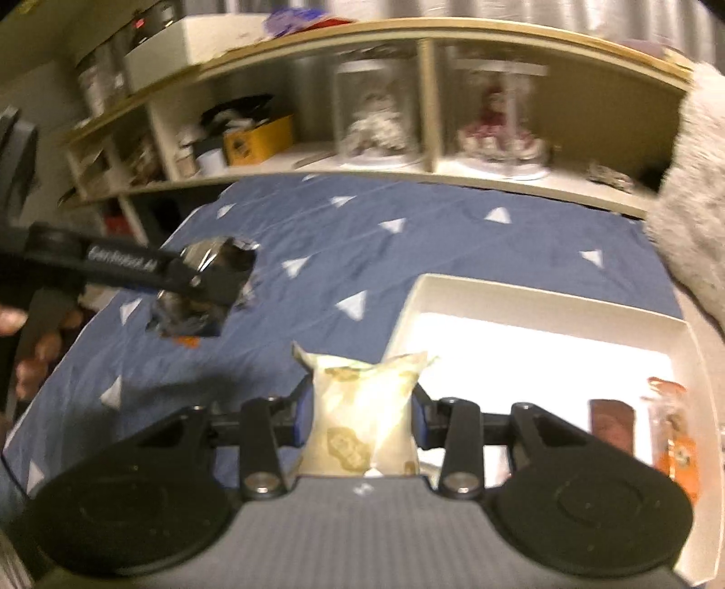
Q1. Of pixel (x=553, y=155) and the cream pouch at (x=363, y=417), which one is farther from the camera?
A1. Pixel (x=553, y=155).

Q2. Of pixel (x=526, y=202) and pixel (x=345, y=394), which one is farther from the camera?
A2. Pixel (x=526, y=202).

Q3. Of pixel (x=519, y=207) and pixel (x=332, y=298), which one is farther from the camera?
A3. Pixel (x=519, y=207).

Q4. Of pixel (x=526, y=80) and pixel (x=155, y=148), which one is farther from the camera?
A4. Pixel (x=155, y=148).

